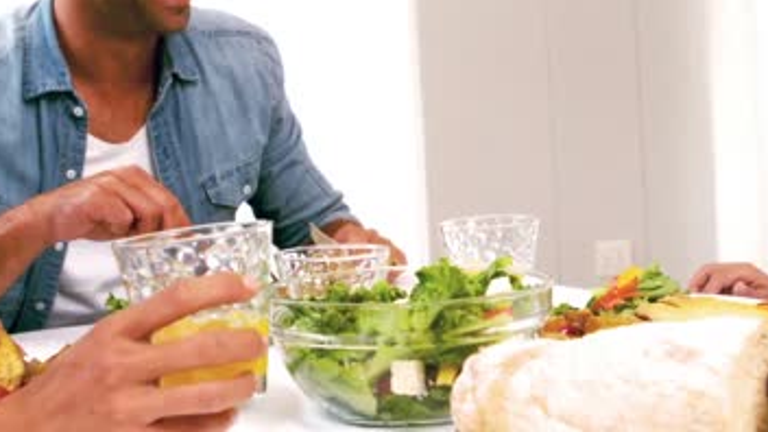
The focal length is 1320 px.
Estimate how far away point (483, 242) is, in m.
1.562
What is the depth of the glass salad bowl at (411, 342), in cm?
107.8
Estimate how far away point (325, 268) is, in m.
1.323
